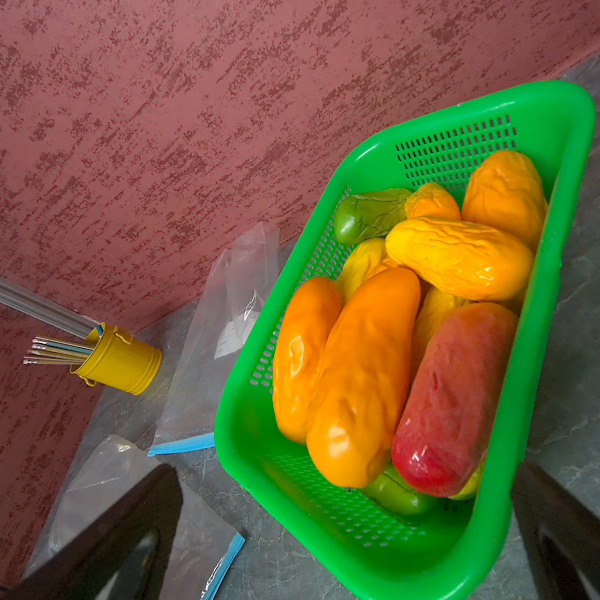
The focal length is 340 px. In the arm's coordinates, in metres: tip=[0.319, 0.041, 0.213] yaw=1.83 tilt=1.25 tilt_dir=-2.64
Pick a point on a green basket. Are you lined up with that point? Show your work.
Green basket: pixel (389, 559)
Spot straight below the gripper: (476, 537)
Error right in the image ≈ -0.055 m
Error up in the image ≈ -0.005 m
Image right, in the arm's axes = (cos(yaw), sin(yaw)) = (cos(1.83), sin(1.83)) = (-0.256, 0.967)
Image up, in the arm's axes = (-sin(yaw), cos(yaw)) = (-0.967, -0.256)
Move = error right · image right + error up · image up = -0.055 · (-0.256, 0.967) + (-0.005) · (-0.967, -0.256) = (0.019, -0.052) m
Target = tip + move = (0.319, 0.041) + (0.019, -0.052) = (0.338, -0.011) m
Distance to move = √(0.019² + (-0.052)²) = 0.055 m
Lined up (within 0.02 m)? 0.055 ≥ 0.02, so no
